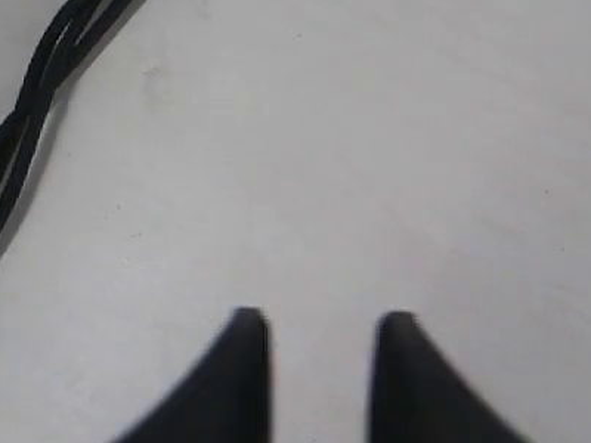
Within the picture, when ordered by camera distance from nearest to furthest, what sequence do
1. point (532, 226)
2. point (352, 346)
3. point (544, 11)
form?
point (352, 346) → point (532, 226) → point (544, 11)

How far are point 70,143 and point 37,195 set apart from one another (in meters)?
0.03

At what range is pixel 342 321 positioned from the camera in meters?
0.31

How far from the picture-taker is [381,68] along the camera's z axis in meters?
0.35

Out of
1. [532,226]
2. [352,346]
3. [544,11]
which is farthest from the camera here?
[544,11]

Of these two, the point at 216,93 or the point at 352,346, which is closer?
the point at 352,346

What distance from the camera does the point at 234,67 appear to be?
1.125ft

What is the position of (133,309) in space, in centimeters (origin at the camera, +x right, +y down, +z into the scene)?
(-6.7, 3.7, 30.8)

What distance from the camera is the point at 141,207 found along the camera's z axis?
32.0 cm

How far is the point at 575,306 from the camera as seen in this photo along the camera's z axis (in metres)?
0.33

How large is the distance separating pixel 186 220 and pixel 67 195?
5.3 centimetres

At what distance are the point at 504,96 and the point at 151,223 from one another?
0.586 ft

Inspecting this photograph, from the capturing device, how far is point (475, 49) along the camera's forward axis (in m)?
0.36

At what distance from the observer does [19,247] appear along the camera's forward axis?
311 millimetres

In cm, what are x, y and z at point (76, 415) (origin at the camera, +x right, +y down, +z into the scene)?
(-8.6, 7.6, 29.4)

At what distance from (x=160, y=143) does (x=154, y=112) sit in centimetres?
1.6

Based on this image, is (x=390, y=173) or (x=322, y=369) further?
(x=390, y=173)

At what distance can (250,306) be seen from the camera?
312 millimetres

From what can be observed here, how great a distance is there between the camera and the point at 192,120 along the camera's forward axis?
13.14 inches

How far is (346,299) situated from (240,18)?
0.14 m

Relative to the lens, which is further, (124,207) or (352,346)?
(124,207)

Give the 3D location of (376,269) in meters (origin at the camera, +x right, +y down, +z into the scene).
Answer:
(0.035, 0.021, 0.321)

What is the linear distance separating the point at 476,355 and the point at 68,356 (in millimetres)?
170
